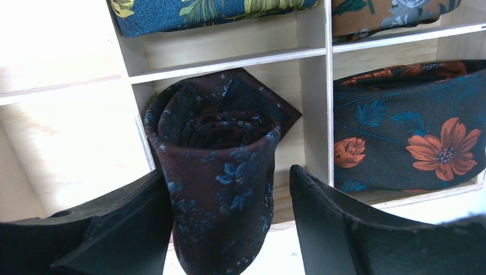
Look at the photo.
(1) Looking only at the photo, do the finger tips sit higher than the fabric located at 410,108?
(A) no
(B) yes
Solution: (A)
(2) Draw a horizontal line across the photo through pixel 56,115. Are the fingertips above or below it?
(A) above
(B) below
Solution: (B)
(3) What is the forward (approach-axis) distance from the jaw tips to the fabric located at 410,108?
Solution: 2.0 cm
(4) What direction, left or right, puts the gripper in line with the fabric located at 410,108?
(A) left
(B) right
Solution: (B)
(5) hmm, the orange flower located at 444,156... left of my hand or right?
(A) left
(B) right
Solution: (B)
